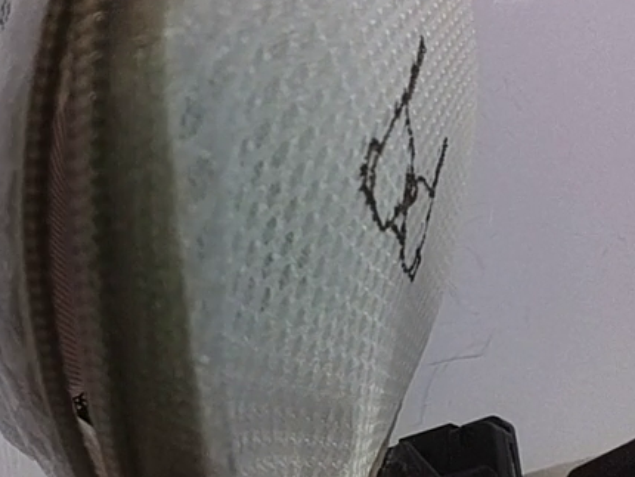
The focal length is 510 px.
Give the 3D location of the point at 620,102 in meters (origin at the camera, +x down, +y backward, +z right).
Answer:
(-0.203, -0.677, 0.481)

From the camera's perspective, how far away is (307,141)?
0.062 m

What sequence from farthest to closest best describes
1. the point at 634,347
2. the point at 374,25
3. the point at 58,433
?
the point at 634,347
the point at 374,25
the point at 58,433

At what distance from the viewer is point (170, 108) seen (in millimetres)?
45

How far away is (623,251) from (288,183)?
79.7 cm

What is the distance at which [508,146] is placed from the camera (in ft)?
2.442

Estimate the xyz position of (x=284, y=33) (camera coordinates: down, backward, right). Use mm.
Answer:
(-24, -56, -4)

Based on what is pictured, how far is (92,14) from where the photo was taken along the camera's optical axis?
0.041m

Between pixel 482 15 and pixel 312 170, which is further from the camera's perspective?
pixel 482 15

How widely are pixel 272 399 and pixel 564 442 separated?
0.858 meters

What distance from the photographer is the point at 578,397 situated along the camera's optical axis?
0.726 metres

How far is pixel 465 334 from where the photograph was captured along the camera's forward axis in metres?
0.786

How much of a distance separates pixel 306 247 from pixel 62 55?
38 millimetres

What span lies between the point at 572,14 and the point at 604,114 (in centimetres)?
16.9

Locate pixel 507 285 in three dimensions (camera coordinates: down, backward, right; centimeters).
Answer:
(7.6, -75.9, 30.0)

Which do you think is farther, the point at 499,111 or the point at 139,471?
the point at 499,111

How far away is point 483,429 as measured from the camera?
179 mm

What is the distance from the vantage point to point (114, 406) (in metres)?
0.048

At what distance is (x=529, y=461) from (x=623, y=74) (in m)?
0.644

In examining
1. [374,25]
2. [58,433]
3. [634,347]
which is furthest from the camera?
[634,347]

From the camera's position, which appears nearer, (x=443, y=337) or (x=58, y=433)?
(x=58, y=433)

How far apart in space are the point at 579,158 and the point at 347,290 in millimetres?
759

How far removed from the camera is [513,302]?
758 mm
